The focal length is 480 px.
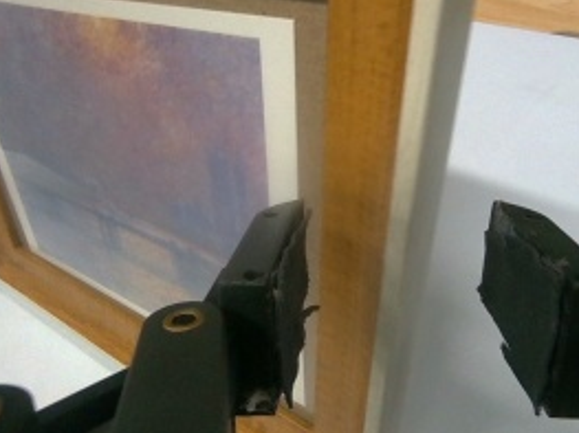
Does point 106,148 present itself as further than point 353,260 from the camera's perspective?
Yes

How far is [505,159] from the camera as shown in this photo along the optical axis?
25.9 cm

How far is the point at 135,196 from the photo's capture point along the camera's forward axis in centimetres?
17.9

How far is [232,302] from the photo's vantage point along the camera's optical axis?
0.072 m

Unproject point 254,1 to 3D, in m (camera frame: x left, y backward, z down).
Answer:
(0.006, -0.094, -0.042)

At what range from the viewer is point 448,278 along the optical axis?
0.224m

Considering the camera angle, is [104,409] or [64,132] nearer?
[104,409]

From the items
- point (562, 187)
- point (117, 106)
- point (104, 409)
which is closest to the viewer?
point (104, 409)

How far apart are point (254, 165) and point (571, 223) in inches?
7.14

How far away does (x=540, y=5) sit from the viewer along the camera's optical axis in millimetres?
370

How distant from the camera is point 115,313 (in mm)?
226

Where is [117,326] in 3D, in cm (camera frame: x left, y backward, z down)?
(7.7, -22.8, 5.0)

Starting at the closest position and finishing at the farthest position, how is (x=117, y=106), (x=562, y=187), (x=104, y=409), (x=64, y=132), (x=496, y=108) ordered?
(x=104, y=409), (x=117, y=106), (x=64, y=132), (x=562, y=187), (x=496, y=108)

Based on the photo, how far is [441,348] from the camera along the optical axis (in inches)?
8.06

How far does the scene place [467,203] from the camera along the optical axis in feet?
0.814

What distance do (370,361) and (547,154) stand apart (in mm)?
210

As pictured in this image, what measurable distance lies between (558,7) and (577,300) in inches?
15.39

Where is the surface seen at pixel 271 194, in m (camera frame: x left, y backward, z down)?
(0.004, -0.121, -0.005)

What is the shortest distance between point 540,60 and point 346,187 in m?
0.284

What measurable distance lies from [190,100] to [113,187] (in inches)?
2.83

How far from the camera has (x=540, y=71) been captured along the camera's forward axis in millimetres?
295

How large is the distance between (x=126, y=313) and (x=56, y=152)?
7.4cm

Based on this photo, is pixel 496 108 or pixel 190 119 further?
pixel 496 108
